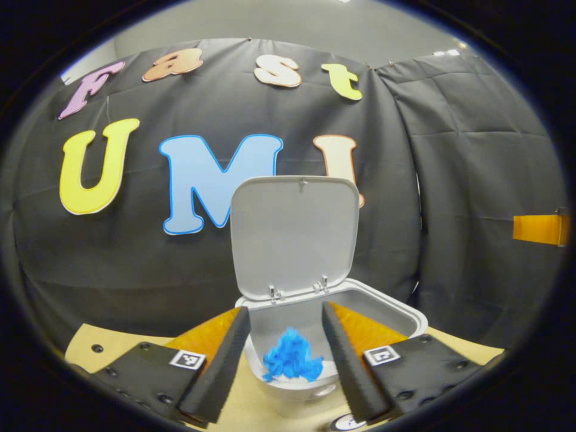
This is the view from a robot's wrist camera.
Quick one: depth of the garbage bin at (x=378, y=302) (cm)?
24.4 cm

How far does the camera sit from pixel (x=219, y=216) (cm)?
56.3 cm

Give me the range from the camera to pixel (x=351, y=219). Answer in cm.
30.8 cm

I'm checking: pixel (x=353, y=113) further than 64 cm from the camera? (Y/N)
Y

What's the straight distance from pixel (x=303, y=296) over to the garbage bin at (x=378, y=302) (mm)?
125 mm

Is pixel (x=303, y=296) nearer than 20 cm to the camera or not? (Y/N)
N

